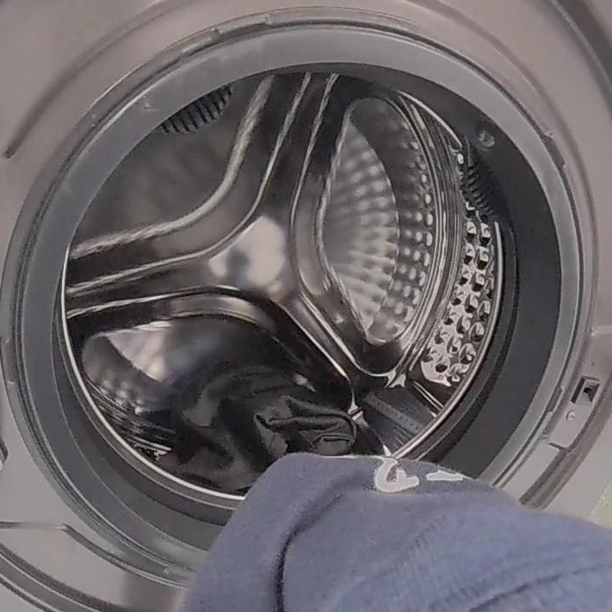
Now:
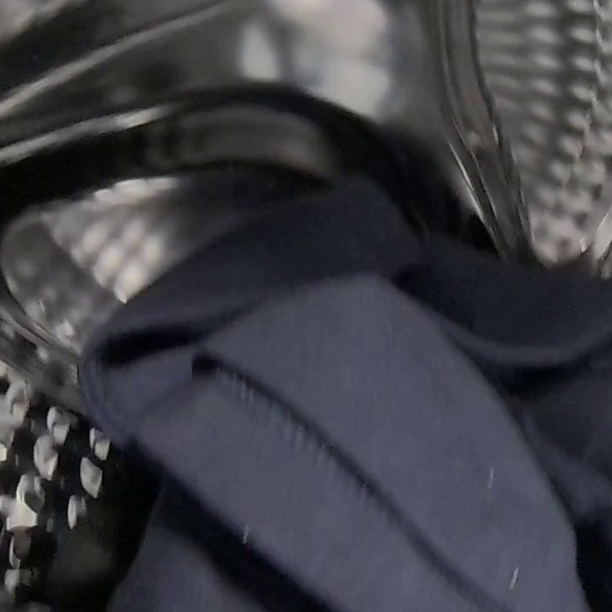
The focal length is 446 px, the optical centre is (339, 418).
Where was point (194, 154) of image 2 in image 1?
[180, 313]
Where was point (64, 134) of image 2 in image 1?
[118, 303]
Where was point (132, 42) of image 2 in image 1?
[154, 265]
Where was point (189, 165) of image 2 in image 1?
[177, 317]
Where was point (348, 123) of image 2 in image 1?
[248, 298]
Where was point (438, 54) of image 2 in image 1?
[288, 262]
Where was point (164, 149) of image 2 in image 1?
[167, 311]
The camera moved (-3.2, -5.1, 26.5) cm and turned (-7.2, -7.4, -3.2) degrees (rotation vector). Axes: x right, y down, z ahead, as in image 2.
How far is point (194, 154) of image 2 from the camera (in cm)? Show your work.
Same point in image 1: (180, 313)
Lens distortion: too large to triangulate
Estimated depth: about 18.5 cm
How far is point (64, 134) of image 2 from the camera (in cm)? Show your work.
Same point in image 1: (118, 303)
Lens distortion: too large to triangulate
Estimated depth: about 16.7 cm
